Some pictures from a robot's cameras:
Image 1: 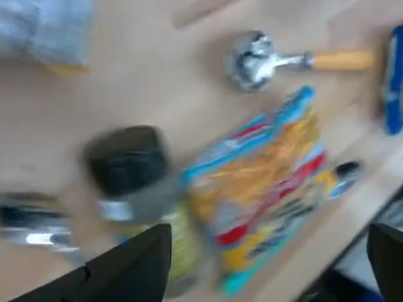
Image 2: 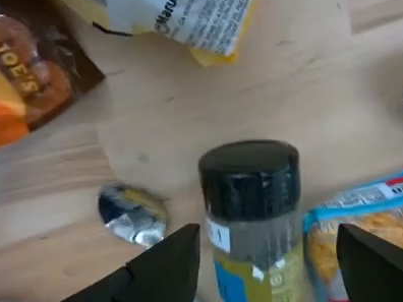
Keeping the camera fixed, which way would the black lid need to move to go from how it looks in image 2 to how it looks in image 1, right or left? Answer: Left.
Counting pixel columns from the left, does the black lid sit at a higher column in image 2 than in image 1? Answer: Yes.
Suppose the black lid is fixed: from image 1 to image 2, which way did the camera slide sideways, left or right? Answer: Left.
